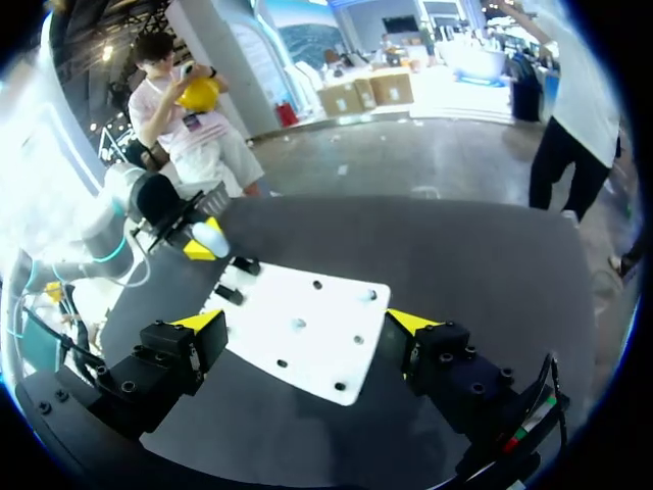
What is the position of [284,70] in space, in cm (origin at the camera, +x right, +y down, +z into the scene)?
(-48.4, -274.5, 273.9)

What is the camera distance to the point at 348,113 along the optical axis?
269.9cm

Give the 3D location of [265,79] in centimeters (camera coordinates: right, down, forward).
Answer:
(-76.9, -255.7, 271.9)

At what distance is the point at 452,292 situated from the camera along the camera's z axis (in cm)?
22.8

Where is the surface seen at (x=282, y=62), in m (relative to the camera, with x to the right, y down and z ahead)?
(-0.526, -2.924, 2.691)

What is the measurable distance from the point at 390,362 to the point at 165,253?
640mm

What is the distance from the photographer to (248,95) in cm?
288.3

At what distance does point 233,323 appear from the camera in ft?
1.020

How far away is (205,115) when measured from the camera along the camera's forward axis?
2.802 ft

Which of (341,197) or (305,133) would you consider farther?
(305,133)

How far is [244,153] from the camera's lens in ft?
3.414

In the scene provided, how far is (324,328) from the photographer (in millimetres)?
259

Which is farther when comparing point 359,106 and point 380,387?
point 359,106

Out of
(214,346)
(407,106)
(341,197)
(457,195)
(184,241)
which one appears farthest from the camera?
(407,106)

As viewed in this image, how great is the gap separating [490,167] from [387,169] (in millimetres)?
925

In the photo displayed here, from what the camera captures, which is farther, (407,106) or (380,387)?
(407,106)

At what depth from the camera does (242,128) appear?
3330mm

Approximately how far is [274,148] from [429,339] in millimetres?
3224

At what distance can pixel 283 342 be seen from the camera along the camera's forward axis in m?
0.264

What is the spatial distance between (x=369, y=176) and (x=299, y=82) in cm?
234.9

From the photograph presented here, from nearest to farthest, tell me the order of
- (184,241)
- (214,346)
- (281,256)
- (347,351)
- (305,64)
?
(214,346), (347,351), (184,241), (281,256), (305,64)

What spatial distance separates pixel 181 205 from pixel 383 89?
3000mm

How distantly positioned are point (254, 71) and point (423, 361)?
373.6 cm
